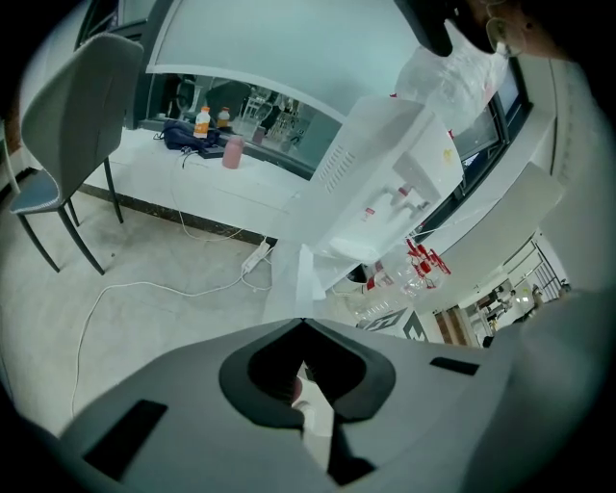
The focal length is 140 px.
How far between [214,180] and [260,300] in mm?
575

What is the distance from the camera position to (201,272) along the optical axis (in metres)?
0.579

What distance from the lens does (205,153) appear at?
500 millimetres

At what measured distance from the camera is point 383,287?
2.475ft

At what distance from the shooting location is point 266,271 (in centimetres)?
74.5

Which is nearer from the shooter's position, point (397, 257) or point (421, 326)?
point (421, 326)

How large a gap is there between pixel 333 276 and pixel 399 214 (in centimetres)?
42.0

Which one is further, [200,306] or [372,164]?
[200,306]

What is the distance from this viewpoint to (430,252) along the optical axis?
91.5 centimetres

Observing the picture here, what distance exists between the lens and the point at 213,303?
0.526m

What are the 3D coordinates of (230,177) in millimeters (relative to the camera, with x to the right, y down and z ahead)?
(-315, -287, 536)

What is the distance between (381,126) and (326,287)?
69.7 centimetres

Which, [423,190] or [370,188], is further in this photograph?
[423,190]

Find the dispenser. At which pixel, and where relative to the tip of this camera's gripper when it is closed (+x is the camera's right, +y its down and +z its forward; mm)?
(385, 192), offset (190, -188, 212)

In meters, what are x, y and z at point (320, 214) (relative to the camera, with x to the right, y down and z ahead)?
(0.044, -0.092, 0.409)

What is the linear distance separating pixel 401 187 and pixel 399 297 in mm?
641

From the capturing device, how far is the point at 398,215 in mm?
391

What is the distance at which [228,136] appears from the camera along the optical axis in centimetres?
68.8
